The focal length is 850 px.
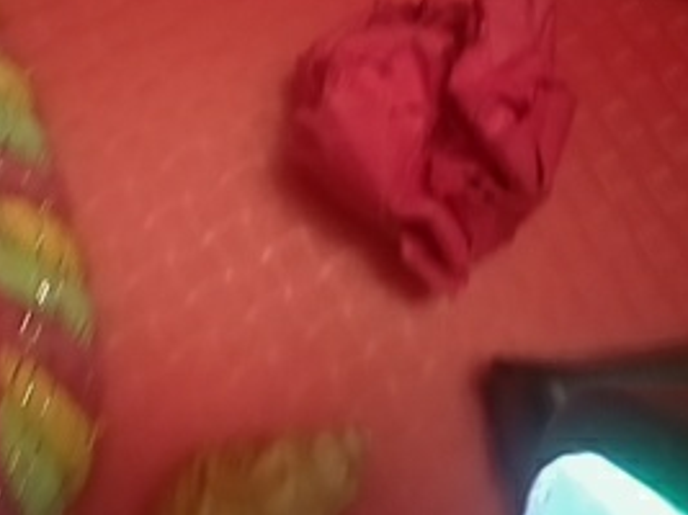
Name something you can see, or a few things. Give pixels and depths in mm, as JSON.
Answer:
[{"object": "red paper", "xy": [439, 127], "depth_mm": 148}]

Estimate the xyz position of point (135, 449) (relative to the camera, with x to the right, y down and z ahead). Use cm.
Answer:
(-3.8, 3.6, 15.9)

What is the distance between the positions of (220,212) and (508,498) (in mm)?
77

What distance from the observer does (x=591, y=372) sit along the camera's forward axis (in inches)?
6.33

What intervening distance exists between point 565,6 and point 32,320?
0.130 metres

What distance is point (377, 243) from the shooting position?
0.173 metres

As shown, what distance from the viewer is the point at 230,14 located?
173 millimetres

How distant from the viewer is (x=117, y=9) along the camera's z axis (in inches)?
6.60

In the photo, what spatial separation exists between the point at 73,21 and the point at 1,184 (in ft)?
0.135

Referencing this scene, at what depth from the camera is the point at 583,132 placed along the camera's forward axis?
0.186m

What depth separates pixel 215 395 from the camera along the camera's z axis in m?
0.163

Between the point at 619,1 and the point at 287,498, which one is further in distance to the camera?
the point at 619,1

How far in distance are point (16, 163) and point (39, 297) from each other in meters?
0.025

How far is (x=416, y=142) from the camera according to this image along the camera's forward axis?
14.5cm

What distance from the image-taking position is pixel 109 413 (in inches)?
6.22

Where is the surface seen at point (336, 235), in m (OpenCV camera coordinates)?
(-0.001, -0.004, 0.172)

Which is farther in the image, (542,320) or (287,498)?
(542,320)
